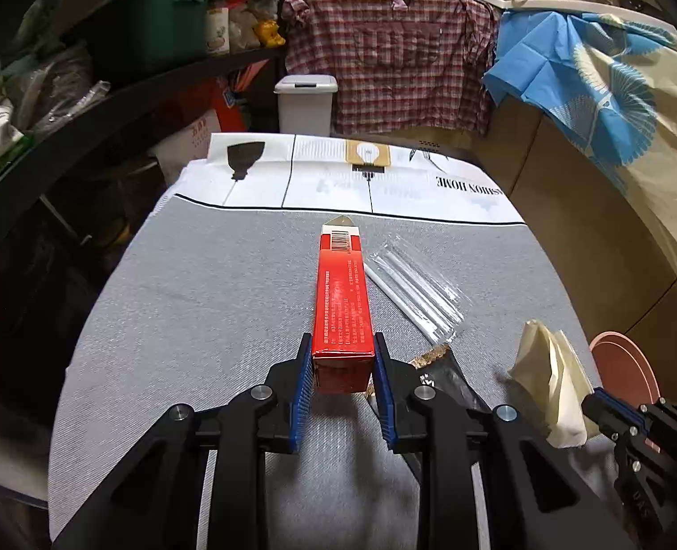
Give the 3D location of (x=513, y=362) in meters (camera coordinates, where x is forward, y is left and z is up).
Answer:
(0.175, -0.137, -0.069)

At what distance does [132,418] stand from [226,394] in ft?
0.241

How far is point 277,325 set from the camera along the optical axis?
189 mm

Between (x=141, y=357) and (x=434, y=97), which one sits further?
(x=434, y=97)

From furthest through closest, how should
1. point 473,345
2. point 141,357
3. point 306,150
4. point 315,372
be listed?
1. point 306,150
2. point 473,345
3. point 141,357
4. point 315,372

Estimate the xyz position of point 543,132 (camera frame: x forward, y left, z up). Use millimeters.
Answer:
(543, -588, 411)

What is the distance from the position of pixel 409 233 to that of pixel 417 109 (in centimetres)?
89.2

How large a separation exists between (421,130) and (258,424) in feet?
3.852

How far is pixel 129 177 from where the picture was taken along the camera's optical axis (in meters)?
0.334

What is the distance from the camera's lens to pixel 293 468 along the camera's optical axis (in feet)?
0.415

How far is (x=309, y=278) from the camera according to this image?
0.719ft

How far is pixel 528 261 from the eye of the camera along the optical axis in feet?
0.795

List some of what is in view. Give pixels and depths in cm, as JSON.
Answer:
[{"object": "grey mat", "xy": [211, 303], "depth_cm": 19.4}, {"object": "red box", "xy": [343, 301], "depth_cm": 12.7}]

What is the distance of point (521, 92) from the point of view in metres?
0.493

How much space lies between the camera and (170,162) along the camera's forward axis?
0.374m

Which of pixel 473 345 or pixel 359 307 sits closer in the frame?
pixel 359 307

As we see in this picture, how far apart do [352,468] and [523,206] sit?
2.822 feet

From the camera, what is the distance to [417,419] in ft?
0.226
